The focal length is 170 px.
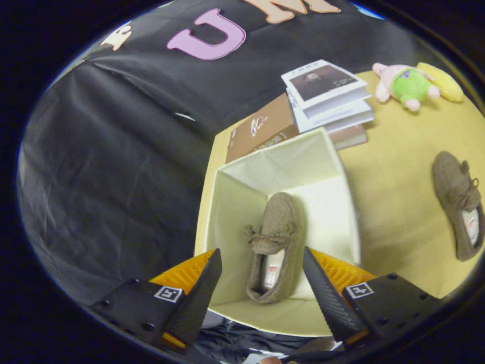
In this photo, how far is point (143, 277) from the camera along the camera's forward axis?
52.9cm

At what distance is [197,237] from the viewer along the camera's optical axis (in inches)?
23.47

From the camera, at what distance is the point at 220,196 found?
0.936ft

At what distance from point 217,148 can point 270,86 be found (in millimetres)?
452

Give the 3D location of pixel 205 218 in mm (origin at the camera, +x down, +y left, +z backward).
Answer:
(157, 145, -614)

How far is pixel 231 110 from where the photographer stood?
2.771 ft

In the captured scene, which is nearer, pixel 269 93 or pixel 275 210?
pixel 275 210

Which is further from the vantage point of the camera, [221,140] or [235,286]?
[221,140]

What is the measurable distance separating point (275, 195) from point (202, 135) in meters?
0.785

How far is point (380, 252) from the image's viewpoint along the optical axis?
0.584 feet

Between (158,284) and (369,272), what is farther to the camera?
(369,272)

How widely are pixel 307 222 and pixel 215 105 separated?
0.825 meters

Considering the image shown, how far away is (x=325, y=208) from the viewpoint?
27.9 centimetres

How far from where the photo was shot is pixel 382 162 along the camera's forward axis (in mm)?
238

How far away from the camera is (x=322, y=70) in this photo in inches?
12.81

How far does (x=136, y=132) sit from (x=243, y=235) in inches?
30.57

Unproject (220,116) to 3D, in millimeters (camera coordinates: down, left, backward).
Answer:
(-432, 133, -887)
